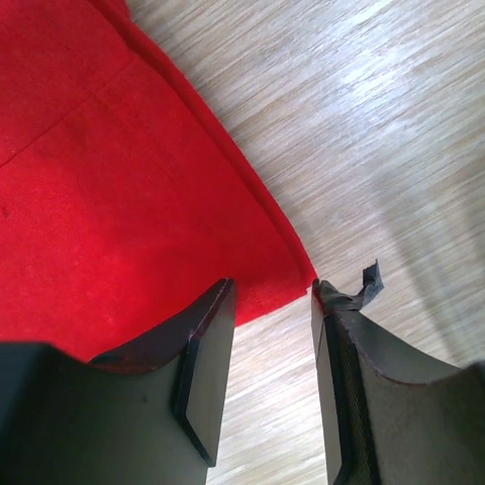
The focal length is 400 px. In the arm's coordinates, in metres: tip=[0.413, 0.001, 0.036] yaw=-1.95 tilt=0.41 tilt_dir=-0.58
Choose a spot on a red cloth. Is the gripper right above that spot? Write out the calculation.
Red cloth: pixel (108, 199)
Going straight down, the gripper lands at: (269, 267)
Error right in the picture ≈ -0.059 m
Error up in the picture ≈ 0.031 m
Picture right, in the arm's axes = (cos(yaw), sin(yaw)) = (cos(-1.95), sin(-1.95)) = (-0.370, -0.929)
Picture up, in the arm's axes = (-sin(yaw), cos(yaw)) = (0.929, -0.370)
Move = error right * picture right + error up * picture up = -0.059 * (-0.370, -0.929) + 0.031 * (0.929, -0.370) = (0.051, 0.043) m
Target = tip + move = (0.413, 0.001) + (0.051, 0.043) = (0.464, 0.044) m
Distance to move = sqrt(0.051^2 + 0.043^2) = 0.067 m
Lined up (within 0.02 m)? 0.067 >= 0.02, so no
